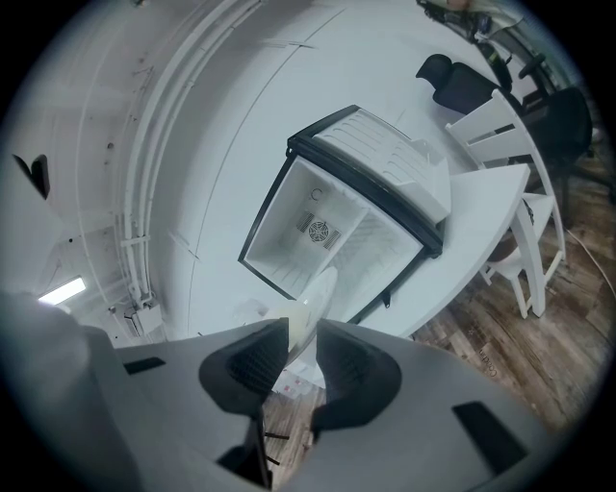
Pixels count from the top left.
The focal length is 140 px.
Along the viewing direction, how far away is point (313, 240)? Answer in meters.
~0.612 m
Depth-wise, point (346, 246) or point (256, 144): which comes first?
point (346, 246)
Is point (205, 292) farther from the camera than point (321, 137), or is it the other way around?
point (205, 292)
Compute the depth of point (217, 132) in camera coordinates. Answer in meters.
~1.006 m
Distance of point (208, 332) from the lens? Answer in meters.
~1.909 m
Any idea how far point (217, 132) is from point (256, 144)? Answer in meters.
~0.498 m
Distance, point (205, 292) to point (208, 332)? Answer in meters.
~0.909 m
